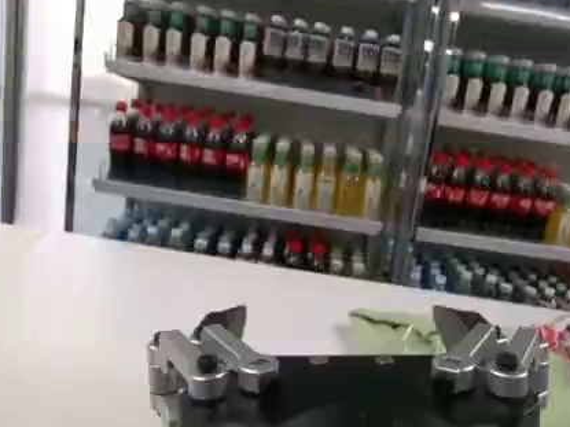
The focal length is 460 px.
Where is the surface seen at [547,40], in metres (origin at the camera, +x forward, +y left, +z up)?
(1.441, -0.879, 0.580)

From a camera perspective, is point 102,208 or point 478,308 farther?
point 102,208

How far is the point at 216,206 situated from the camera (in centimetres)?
139.3

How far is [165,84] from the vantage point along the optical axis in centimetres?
164.6

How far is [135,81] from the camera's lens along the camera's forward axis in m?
1.660

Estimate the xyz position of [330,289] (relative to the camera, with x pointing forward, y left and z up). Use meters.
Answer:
(0.649, -0.066, -0.108)

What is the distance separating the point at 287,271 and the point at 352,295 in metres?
0.112

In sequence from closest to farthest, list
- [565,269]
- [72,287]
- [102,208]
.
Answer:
[72,287] < [565,269] < [102,208]

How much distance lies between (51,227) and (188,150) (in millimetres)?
1086

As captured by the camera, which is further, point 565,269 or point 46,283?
point 565,269

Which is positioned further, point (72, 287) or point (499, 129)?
point (499, 129)

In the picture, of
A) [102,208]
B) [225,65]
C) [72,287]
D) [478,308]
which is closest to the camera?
[72,287]

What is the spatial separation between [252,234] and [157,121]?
18.69 inches

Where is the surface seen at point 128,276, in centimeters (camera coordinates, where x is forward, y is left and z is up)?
(59.2, 19.8, -8.0)

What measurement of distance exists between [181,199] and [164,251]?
72.0cm

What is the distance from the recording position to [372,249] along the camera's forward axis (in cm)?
142.4

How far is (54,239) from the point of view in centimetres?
68.5

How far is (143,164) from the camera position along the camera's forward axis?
141.1 cm

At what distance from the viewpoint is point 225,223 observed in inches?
64.73

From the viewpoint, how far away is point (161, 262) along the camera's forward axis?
2.139 ft

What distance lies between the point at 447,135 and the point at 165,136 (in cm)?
96.8

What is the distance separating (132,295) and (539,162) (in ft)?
5.240

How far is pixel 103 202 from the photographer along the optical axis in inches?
75.20
